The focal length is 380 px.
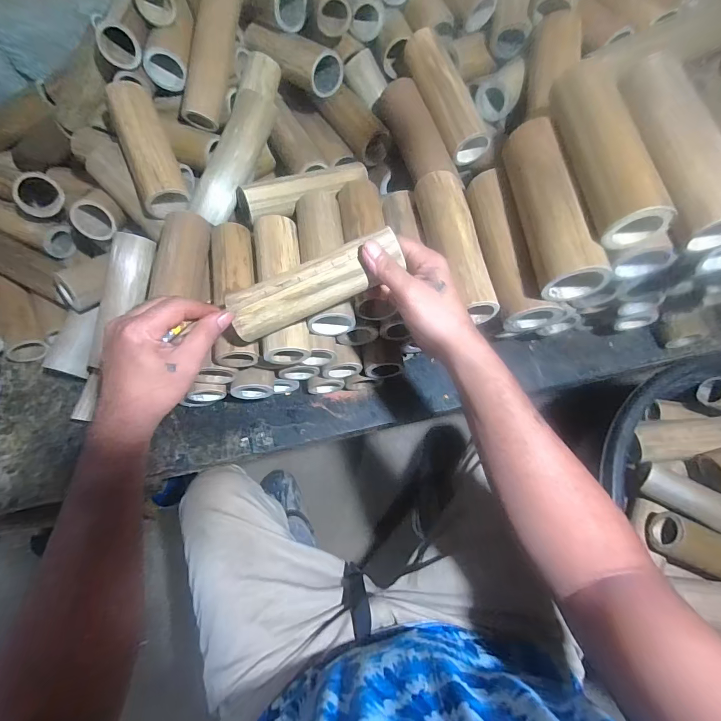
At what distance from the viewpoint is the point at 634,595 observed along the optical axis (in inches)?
10.73

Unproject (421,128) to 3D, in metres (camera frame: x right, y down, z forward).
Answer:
(0.075, -0.292, 0.466)

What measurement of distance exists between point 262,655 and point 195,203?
578 millimetres

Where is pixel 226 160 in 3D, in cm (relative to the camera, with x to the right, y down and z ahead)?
(-17.6, -26.3, 48.0)

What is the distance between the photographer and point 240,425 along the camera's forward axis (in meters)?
0.557

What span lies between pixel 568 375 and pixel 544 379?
3.6 cm

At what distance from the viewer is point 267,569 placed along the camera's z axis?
510 millimetres

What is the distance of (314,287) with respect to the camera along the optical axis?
13.97 inches

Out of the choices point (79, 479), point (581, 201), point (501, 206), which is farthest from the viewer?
point (501, 206)

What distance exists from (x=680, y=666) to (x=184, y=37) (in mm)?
868

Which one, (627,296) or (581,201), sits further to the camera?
(627,296)

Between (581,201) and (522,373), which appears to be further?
(522,373)

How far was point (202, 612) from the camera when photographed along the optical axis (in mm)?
491

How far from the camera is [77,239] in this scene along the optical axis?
1.958ft

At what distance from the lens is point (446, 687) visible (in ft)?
0.956

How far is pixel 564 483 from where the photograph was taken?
315mm

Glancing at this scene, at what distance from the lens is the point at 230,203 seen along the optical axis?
1.623 ft

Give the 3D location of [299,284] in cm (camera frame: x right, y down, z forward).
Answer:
(-5.9, -7.3, 35.3)

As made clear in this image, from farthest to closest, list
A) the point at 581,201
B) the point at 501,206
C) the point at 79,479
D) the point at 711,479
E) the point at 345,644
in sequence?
the point at 711,479
the point at 345,644
the point at 501,206
the point at 581,201
the point at 79,479

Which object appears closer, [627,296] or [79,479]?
[79,479]

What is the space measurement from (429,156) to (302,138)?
0.639 ft

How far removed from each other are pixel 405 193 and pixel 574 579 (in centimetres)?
43.2

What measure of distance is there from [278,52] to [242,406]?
516 millimetres
